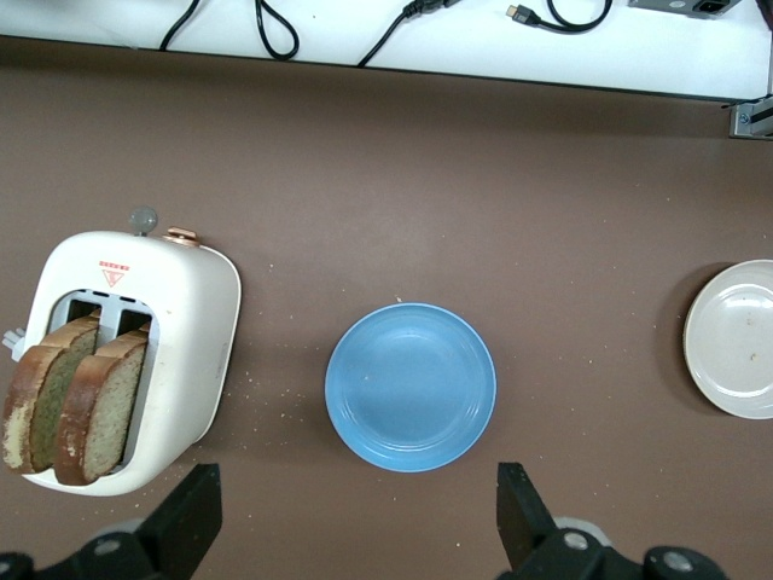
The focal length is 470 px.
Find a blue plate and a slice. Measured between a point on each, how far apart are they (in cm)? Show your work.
Blue plate: pixel (412, 380), depth ≈ 56.1 cm
Slice: pixel (98, 407), depth ≈ 33.0 cm
Difference across the image ≈ 23.5 cm
Depth difference = 56.1 − 33.0 = 23.1 cm
Straight-line distance = √(difference across the image² + depth difference²) = √(23.5² + 23.1²) = 33.0 cm
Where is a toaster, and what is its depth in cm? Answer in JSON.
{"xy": [173, 283], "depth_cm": 38.6}
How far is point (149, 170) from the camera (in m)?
0.536
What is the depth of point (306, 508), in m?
0.563
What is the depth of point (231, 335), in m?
0.524
